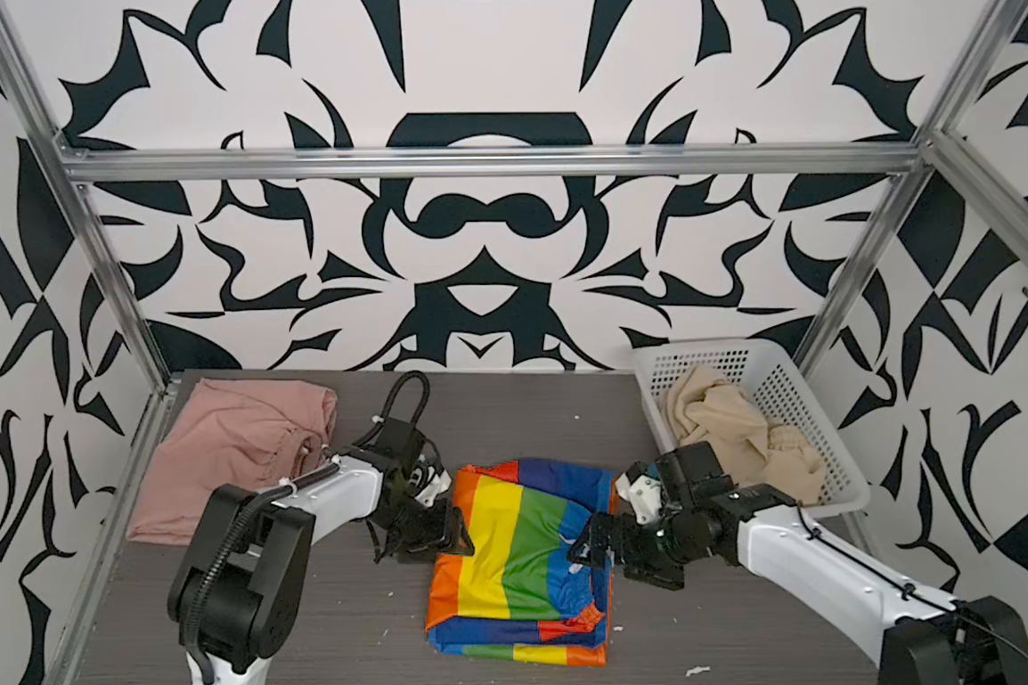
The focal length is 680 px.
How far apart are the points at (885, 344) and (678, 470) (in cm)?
56.2
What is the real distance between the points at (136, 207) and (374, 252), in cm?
36.5
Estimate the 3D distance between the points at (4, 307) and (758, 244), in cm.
110.5
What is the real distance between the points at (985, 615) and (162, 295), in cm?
117.1
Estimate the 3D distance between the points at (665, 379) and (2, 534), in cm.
102.4
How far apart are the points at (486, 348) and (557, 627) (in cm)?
55.7
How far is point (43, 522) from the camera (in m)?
0.946
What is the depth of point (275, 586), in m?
0.549
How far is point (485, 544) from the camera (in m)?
0.962
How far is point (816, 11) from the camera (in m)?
0.839
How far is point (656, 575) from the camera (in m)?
0.812
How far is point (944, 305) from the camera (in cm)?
93.0
